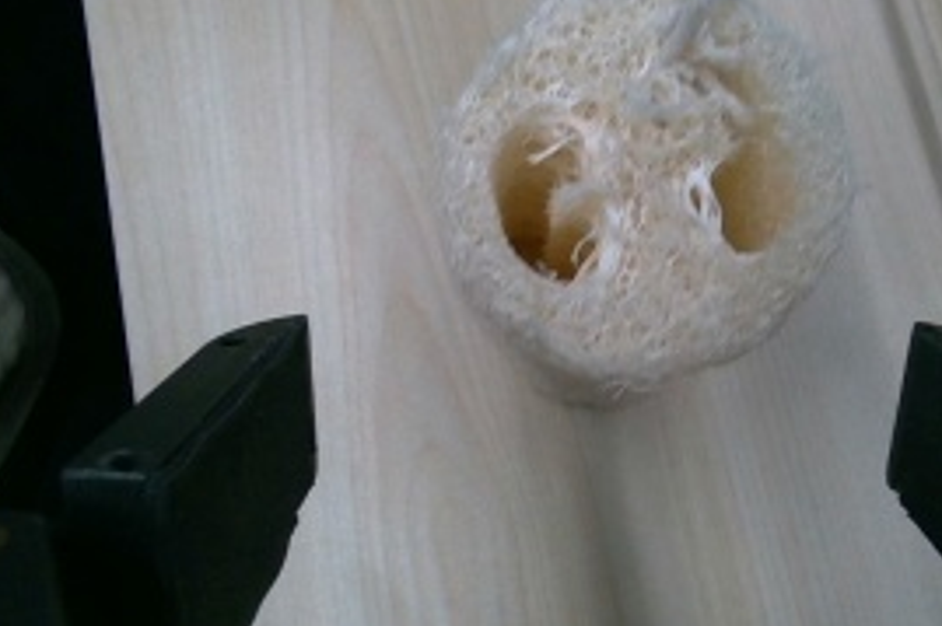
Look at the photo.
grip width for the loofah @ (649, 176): 0.057 m
